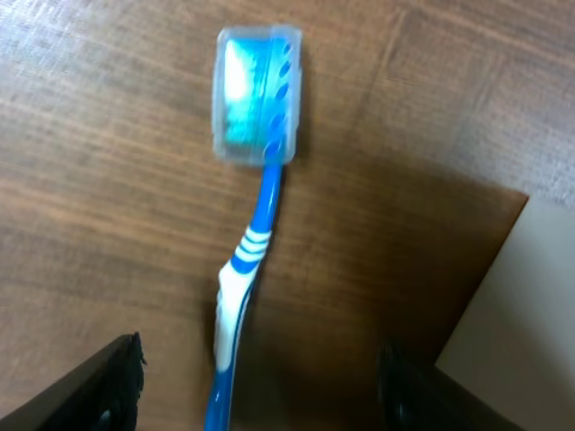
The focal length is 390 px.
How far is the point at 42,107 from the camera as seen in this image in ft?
0.360

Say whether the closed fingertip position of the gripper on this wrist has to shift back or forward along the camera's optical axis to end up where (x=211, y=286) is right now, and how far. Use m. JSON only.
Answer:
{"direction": "forward", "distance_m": 0.041}

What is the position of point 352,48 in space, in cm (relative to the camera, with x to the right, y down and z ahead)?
(2.0, -5.2, 12.2)

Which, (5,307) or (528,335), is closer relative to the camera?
(5,307)

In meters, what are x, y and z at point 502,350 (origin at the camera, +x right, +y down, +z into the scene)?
(0.090, 0.056, 0.167)

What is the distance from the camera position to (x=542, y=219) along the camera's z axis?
0.152m

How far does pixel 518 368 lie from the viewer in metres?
0.172

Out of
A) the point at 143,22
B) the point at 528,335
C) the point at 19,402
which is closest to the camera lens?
the point at 143,22

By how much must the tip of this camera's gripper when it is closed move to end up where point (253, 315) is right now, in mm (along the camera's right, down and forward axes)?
(-6, 3, 47)

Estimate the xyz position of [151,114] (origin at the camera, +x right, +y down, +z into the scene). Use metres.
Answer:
(-0.042, -0.031, 0.116)

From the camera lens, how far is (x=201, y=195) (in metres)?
0.126

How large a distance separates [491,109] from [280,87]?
7.7cm

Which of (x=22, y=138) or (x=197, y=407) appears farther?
(x=197, y=407)

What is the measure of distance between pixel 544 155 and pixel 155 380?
0.165 metres

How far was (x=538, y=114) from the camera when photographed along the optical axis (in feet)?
0.459

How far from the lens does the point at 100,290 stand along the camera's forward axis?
0.129 metres

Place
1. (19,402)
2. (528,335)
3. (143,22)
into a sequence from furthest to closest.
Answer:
(528,335)
(19,402)
(143,22)

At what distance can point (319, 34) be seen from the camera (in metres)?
0.119

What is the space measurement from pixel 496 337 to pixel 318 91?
0.124 metres

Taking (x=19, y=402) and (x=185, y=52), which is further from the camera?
(x=19, y=402)

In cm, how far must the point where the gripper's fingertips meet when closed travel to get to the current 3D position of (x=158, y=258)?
5.4

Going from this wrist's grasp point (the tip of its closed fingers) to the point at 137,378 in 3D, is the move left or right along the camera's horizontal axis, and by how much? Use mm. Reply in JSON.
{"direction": "left", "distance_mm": 30}

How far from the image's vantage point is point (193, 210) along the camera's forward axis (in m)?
0.127

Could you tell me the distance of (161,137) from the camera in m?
0.119

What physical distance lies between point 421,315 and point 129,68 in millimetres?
135

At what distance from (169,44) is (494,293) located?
148mm

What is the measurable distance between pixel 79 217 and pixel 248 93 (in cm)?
6.7
